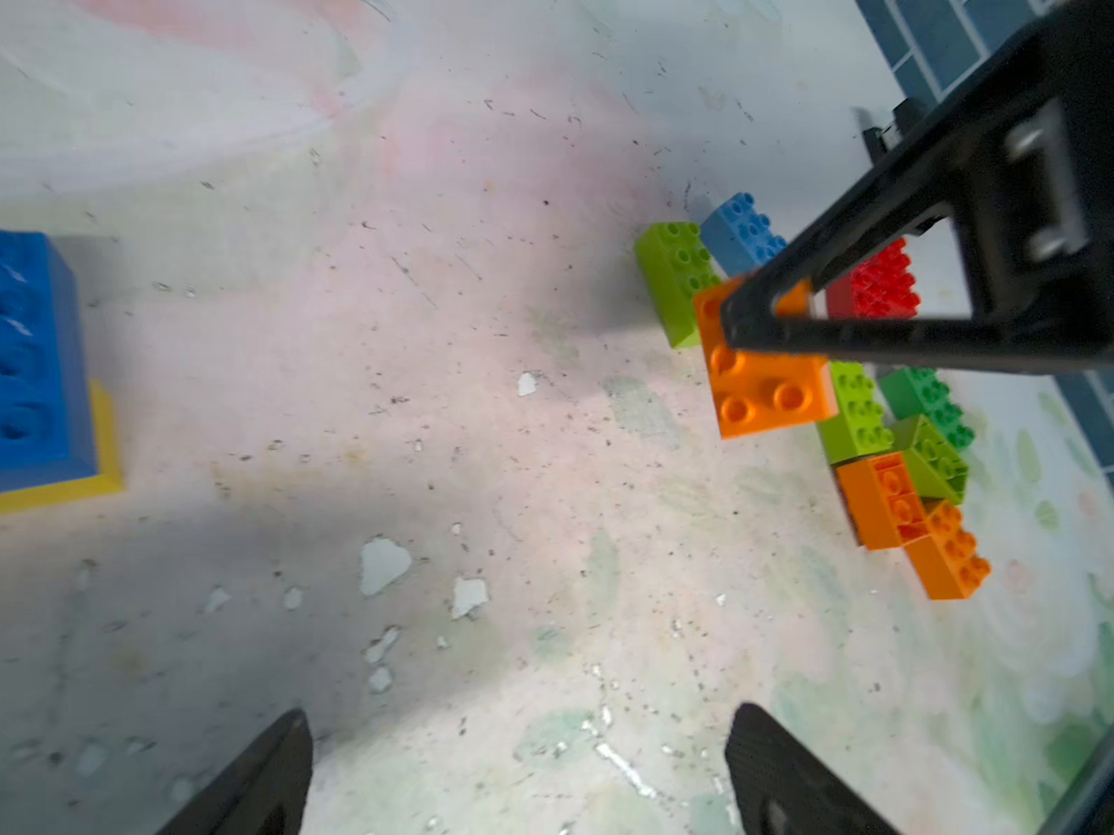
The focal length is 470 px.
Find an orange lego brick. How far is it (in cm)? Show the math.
Pixel: (886, 509)
Endpoints: (850, 513), (914, 490)
Apparent size = √((914 - 850)² + (513 - 490)²) = 68 px
Real size ≈ 4.0 cm
Distance = focal length × real size / apparent size = 470 × 4.0 / 68 = 27.6 cm
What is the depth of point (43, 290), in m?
0.130
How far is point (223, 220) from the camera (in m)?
0.190
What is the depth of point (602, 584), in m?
0.206
